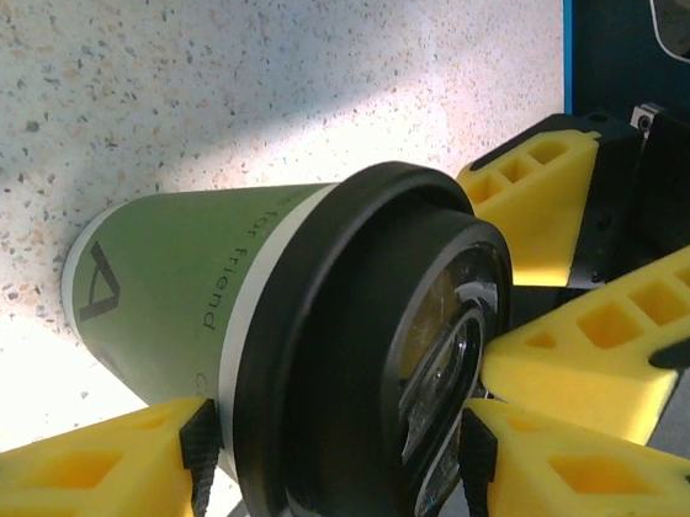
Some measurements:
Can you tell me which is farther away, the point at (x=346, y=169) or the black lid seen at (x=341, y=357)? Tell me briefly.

Probably the point at (x=346, y=169).

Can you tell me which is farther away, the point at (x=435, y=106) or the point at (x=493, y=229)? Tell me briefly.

Probably the point at (x=435, y=106).

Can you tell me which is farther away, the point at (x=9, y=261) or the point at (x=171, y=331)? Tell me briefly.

Probably the point at (x=9, y=261).

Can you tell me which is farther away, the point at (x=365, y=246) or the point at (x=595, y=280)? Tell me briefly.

Probably the point at (x=595, y=280).

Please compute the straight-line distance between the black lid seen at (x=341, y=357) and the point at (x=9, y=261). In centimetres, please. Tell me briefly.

11.7 centimetres or so.

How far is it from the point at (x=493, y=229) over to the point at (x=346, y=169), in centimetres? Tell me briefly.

approx 16.6 centimetres

